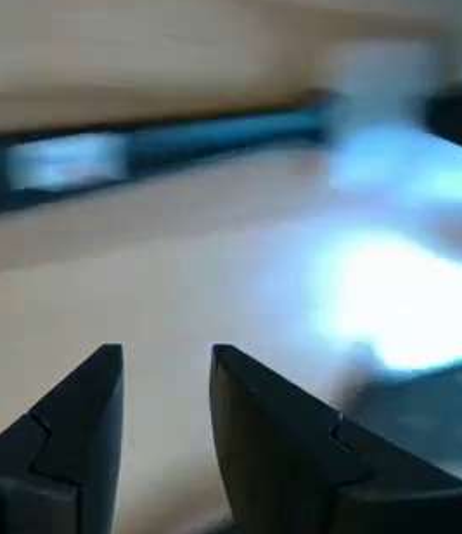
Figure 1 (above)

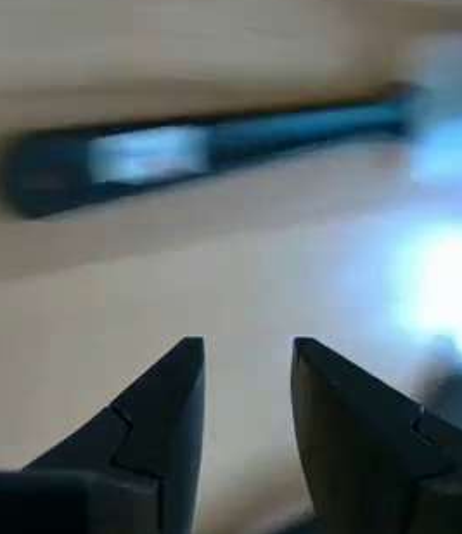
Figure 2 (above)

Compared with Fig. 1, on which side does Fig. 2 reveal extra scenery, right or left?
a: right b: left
b
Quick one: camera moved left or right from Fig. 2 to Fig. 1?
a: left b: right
b
